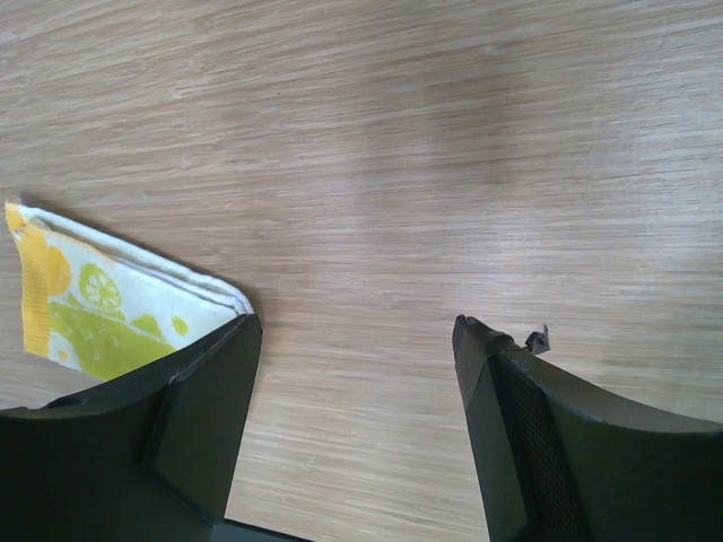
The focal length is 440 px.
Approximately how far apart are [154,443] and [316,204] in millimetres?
167

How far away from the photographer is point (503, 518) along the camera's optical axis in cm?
10.1

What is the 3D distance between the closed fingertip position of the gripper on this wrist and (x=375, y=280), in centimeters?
9.1

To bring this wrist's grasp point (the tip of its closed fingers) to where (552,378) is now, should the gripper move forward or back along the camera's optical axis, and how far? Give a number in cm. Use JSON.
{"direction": "back", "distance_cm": 5.8}

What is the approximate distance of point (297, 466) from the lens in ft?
1.130

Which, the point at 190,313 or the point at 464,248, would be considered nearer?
the point at 464,248

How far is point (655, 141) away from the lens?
0.548 feet

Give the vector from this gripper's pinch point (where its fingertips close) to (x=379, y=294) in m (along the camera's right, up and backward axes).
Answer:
(0.011, 0.005, -0.093)

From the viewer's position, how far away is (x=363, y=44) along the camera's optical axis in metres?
0.186

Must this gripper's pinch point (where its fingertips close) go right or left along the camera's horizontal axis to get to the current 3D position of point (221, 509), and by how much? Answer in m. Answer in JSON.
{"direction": "left", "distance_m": 0.034}

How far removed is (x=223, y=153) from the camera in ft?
0.767

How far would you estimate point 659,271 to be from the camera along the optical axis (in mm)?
188

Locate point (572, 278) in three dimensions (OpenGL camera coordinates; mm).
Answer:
(96, -4, -202)

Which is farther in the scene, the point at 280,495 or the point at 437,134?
the point at 280,495

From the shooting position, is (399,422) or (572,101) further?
(399,422)

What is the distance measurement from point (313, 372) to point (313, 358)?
0.038 feet

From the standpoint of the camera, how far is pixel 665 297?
0.629ft

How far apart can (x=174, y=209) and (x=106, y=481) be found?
225mm

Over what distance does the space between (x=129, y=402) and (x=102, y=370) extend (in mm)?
331

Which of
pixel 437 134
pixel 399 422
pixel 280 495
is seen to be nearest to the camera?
pixel 437 134

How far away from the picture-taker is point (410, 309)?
0.788 ft

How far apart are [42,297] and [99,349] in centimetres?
5.8

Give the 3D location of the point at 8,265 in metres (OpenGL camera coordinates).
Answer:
(-0.283, 0.004, -0.348)

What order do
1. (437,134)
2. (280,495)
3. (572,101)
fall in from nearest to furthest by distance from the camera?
(572,101) → (437,134) → (280,495)

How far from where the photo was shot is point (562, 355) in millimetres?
222

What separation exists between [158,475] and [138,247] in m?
0.242

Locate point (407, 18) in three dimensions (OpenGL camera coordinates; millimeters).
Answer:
(18, 101, -176)
